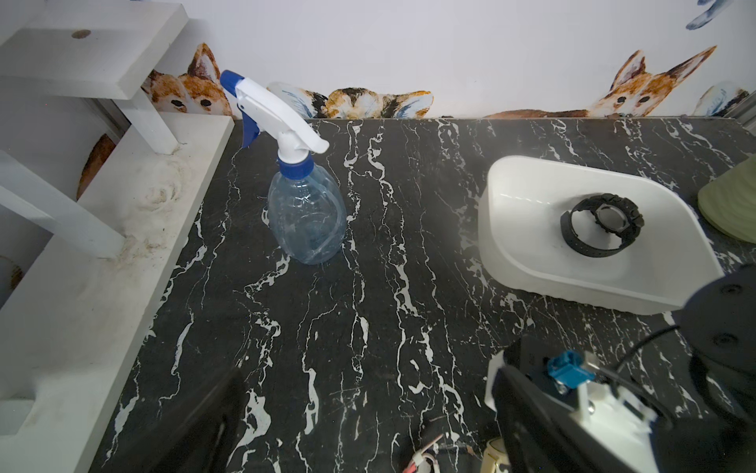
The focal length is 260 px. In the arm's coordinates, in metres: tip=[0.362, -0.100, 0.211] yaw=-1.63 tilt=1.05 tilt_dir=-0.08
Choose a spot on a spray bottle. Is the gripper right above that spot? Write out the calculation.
Spray bottle: pixel (304, 213)
Where the gripper would land: (360, 402)
Gap right in the image ≈ -0.060 m
Gap up in the image ≈ 0.144 m
Image right, in the arm's axes = (cos(yaw), sin(yaw)) = (cos(-1.63), sin(-1.63)) = (-0.059, -0.998)
Image up, in the arm's axes = (-sin(yaw), cos(yaw)) = (0.998, -0.059)
Move = gap right × image right + gap up × image up = -0.060 × (-0.059, -0.998) + 0.144 × (0.998, -0.059) = (0.147, 0.051) m
Goal = tip + move = (0.362, -0.100) + (0.147, 0.051) = (0.509, -0.049) m
Distance to move = √(0.147² + 0.051²) = 0.156 m
Lined up (within 0.02 m)? 0.156 ≥ 0.02, so no
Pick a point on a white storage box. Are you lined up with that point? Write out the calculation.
White storage box: pixel (528, 196)
Where the gripper would land: (360, 402)
Gap right in the image ≈ 0.227 m
Gap up in the image ≈ 0.227 m
Image right, in the arm's axes = (cos(yaw), sin(yaw)) = (cos(-1.63), sin(-1.63)) = (-0.059, -0.998)
Image up, in the arm's axes = (-sin(yaw), cos(yaw)) = (0.998, -0.059)
Move = gap right × image right + gap up × image up = 0.227 × (-0.059, -0.998) + 0.227 × (0.998, -0.059) = (0.213, -0.240) m
Goal = tip + move = (0.362, -0.100) + (0.213, -0.240) = (0.575, -0.340) m
Distance to move = √(0.213² + (-0.240)²) = 0.321 m
Lined up (within 0.02 m)? 0.321 ≥ 0.02, so no
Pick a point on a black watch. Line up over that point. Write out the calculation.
Black watch: pixel (601, 223)
Where the gripper would land: (360, 402)
Gap right in the image ≈ 0.308 m
Gap up in the image ≈ 0.185 m
Image right, in the arm's axes = (cos(yaw), sin(yaw)) = (cos(-1.63), sin(-1.63)) = (-0.059, -0.998)
Image up, in the arm's axes = (-sin(yaw), cos(yaw)) = (0.998, -0.059)
Move = gap right × image right + gap up × image up = 0.308 × (-0.059, -0.998) + 0.185 × (0.998, -0.059) = (0.166, -0.318) m
Goal = tip + move = (0.362, -0.100) + (0.166, -0.318) = (0.528, -0.418) m
Distance to move = √(0.166² + (-0.318)²) = 0.359 m
Lined up already (within 0.02 m)? 0.359 ≥ 0.02, so no
